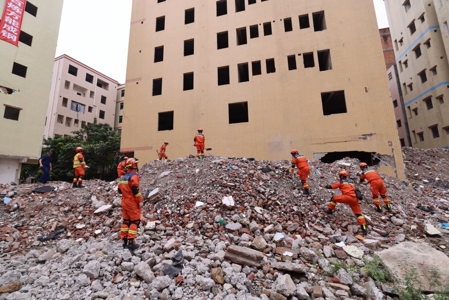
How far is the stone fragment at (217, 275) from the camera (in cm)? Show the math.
Opposite edges: (217, 267), (217, 283)
Real size: about 25.7 cm
Size in the image = 283 - 267 = 16 px
Focal length: about 210 px
Distance = focal length * real size / size in the image = 210 * 25.7 / 16 = 337.3 cm
